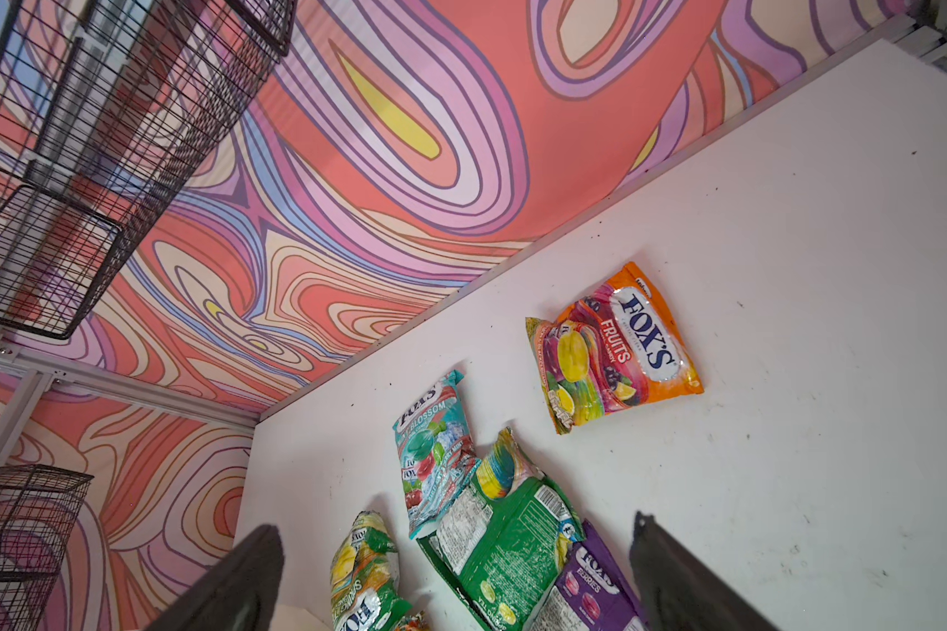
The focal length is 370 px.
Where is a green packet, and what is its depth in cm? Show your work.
Pixel: (495, 548)
Edges: (461, 600), (552, 481)
Span in pixels = √((552 - 461)² + (600 - 481)²) = 150 px
Actual span ≈ 14.4 cm
Depth = focal length · actual span / span in pixels = 370 · 14.4 / 150 = 35.5 cm
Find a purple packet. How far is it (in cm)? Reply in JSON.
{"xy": [588, 627], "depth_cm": 29.4}
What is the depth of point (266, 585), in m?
0.087
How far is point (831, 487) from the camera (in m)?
0.263
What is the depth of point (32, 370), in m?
0.644
